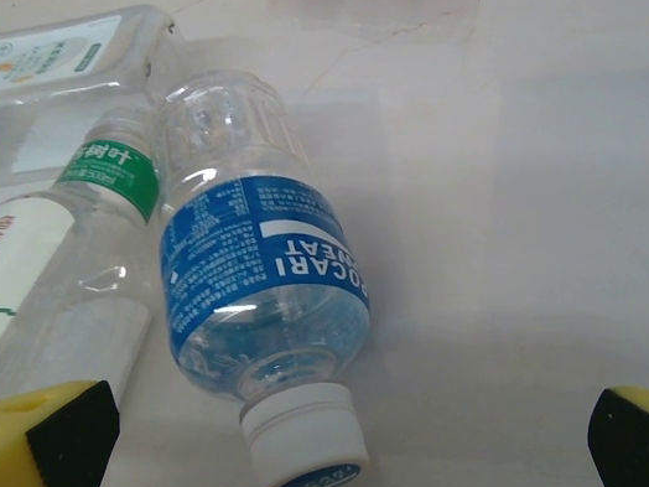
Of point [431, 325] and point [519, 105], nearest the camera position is point [431, 325].
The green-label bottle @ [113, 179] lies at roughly 8.0 in from the camera.
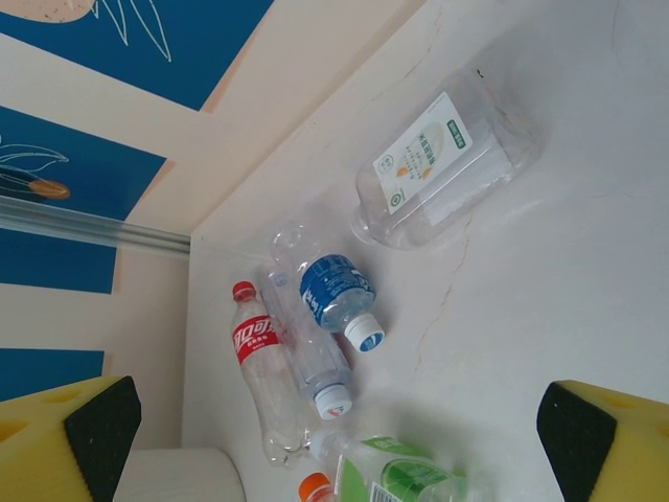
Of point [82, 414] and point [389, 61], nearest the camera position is point [82, 414].
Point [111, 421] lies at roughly 3.3 in from the camera.
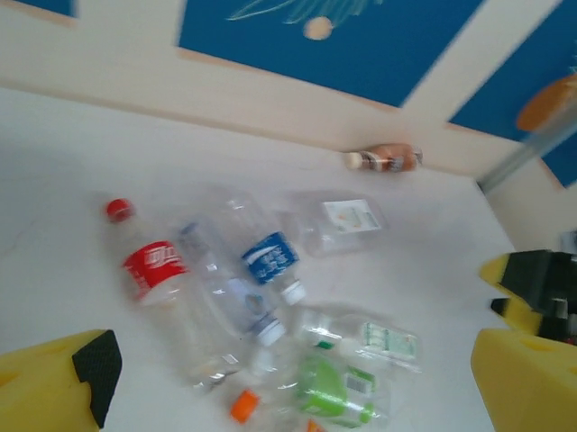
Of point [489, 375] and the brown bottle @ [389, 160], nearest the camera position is point [489, 375].
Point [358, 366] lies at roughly 16.4 in from the camera.
